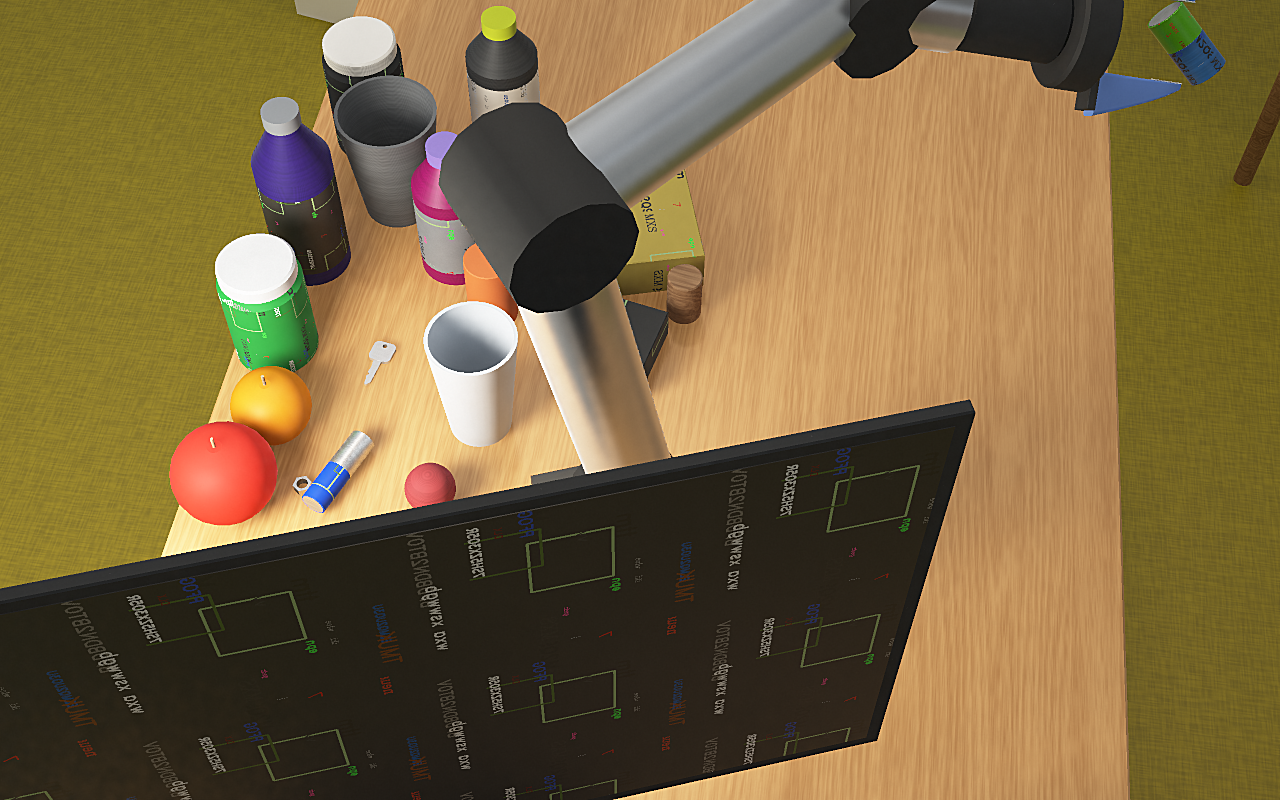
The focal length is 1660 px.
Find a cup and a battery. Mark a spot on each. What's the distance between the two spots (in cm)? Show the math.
Cup: pixel (473, 350), depth ≈ 132.0 cm
Battery: pixel (338, 471), depth ≈ 129.9 cm
Gap in the image plane ≈ 14.0 cm
Depth gap = 132.0 - 129.9 = 2.1 cm
Distance = √(gap in the image plane² + depth gap²) = √(14.0² + 2.1²) = 14.2 cm
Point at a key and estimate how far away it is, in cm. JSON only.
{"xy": [379, 358], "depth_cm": 138.4}
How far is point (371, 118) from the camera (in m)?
1.446
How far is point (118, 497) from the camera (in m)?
2.213
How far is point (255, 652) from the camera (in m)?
0.806
